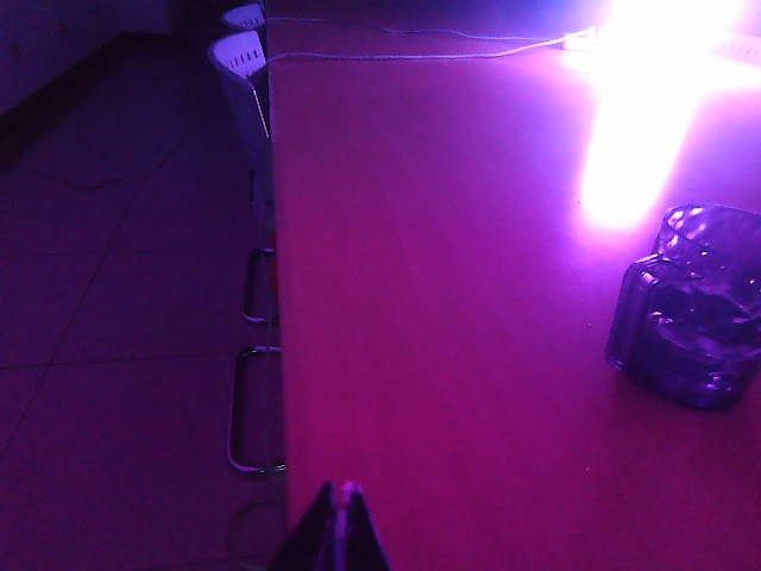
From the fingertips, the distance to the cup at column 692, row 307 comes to 10.1 inches.
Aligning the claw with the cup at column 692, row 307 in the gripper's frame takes 6.5 inches right and 2.7 inches down.
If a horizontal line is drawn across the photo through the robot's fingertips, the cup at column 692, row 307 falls above it.
